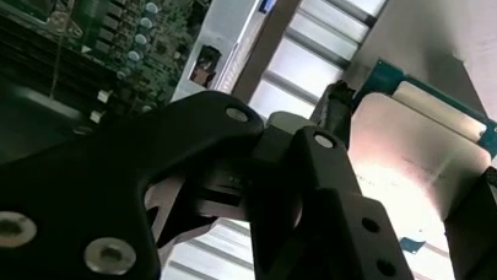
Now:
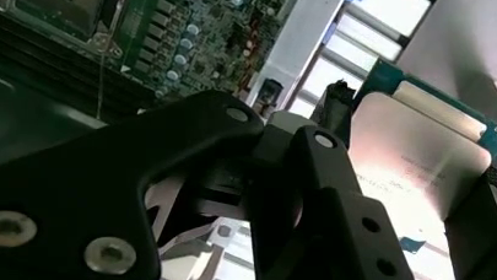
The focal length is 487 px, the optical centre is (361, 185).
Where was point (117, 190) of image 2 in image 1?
on the gripper
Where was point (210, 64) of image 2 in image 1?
[171, 44]
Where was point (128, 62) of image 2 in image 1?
[88, 42]
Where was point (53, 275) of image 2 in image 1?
on the gripper
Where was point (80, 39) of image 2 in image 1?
[38, 19]
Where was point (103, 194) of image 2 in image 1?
on the gripper
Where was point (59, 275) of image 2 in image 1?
on the gripper
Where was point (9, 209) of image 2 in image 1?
on the gripper
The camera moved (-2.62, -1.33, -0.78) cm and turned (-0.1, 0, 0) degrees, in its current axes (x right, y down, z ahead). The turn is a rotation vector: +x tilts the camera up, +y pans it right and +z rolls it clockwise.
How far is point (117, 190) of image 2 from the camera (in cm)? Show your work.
Match in image 1: it moves with the camera, so can't triangulate
Estimated depth ~ 7.6 cm
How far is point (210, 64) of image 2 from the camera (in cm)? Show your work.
Match in image 1: (171, 44)
Lens distortion: small
Corrected for the turn = (171, 44) rotated by (0.1, 0, 0) degrees = (171, 43)
Disparity in x = 171 - 210 = -39 px
Pixels from centre = 171 - 361 = -190 px
Depth = (focal length * move right - pixels from centre * move ahead) / disparity = (487 * (-2.62) - (-190) * (-0.78)) / (-39) = (-1275.94 - 148.2) / (-39) = -1424.14 / (-39) = 36.5 cm
